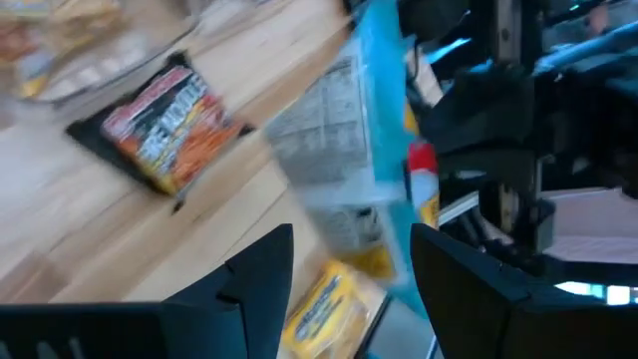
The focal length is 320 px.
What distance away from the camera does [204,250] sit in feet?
1.219

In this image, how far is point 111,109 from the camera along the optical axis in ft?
0.978

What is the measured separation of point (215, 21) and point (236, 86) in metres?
0.084

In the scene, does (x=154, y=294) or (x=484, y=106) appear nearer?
(x=484, y=106)

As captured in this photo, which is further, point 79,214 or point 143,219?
point 143,219

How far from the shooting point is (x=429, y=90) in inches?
27.95

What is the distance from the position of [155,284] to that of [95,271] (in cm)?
5.6

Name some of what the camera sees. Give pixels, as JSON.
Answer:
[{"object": "packet", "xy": [364, 150]}]

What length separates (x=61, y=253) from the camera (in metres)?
0.286

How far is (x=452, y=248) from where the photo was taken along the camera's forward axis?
8.4 centimetres

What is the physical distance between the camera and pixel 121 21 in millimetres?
307

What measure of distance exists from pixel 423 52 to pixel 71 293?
0.730 m

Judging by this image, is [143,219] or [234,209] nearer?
[143,219]

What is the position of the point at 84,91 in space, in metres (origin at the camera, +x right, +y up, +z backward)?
(-0.228, 0.088, -0.306)

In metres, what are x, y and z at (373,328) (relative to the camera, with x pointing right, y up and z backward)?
(0.088, -0.248, -0.548)

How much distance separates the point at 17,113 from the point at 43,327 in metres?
0.339

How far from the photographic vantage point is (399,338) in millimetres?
594

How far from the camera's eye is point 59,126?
0.965 feet
